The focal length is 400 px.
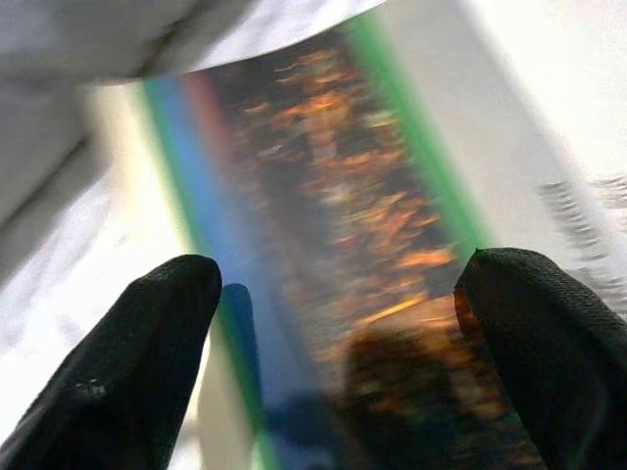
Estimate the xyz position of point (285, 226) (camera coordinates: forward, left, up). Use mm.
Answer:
(117, 10, 2)

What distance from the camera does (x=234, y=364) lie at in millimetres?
104

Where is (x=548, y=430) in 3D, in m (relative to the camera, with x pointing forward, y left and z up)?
(0.070, -0.041, -0.035)

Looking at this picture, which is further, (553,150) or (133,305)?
(553,150)

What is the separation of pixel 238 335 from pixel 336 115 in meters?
0.075

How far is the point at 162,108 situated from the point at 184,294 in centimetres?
8.6

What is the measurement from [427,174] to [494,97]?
1.34 inches

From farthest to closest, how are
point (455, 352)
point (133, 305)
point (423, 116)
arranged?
point (423, 116), point (455, 352), point (133, 305)

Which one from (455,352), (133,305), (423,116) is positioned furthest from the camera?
(423,116)

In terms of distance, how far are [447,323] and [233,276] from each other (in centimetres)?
5.9

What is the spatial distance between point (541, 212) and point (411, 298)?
0.043 meters

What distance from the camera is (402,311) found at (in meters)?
0.104

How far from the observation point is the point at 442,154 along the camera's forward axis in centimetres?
11.9

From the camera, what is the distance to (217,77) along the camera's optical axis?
0.456 ft

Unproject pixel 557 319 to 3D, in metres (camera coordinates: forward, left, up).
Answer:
(0.066, -0.040, -0.014)

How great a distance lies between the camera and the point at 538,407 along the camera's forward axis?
0.238 feet

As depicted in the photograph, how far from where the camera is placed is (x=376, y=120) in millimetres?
126

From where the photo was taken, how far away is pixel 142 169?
0.130m

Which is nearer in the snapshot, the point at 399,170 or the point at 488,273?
the point at 488,273

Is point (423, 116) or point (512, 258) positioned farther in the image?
point (423, 116)

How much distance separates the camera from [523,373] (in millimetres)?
77

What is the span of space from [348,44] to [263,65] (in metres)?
0.031

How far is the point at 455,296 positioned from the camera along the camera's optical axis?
10.3 cm
